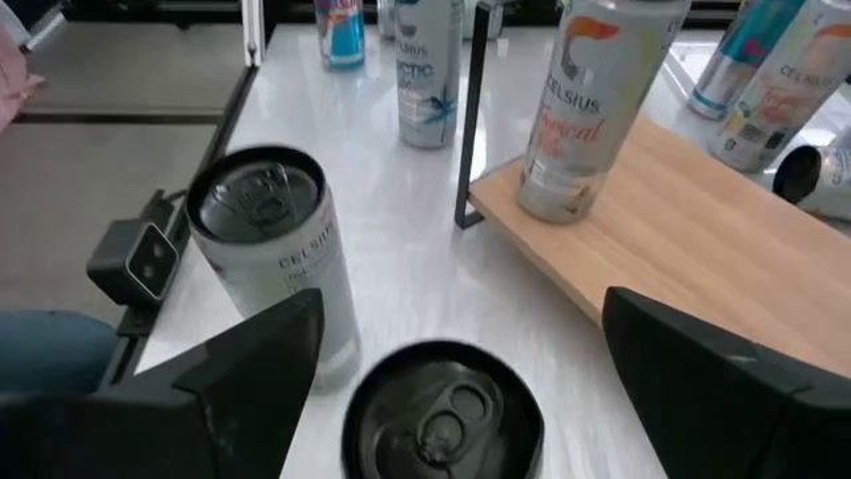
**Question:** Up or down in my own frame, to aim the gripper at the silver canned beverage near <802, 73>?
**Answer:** Up.

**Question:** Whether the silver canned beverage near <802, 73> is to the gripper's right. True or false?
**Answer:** True

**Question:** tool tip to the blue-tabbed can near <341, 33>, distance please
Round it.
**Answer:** About 18 inches.

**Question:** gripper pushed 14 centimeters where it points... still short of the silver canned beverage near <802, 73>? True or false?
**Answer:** True

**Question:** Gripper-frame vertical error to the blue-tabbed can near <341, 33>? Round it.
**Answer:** Up: 4 inches.

